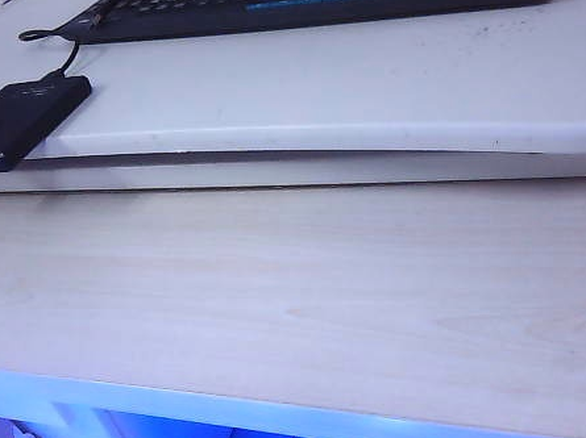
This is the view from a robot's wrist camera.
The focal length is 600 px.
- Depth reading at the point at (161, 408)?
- Looks like 29.9 cm.
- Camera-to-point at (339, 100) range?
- 37.3 cm, roughly.
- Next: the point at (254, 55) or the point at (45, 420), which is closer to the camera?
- Should be the point at (254, 55).
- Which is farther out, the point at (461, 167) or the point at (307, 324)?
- the point at (461, 167)
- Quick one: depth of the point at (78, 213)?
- Around 44.7 cm.
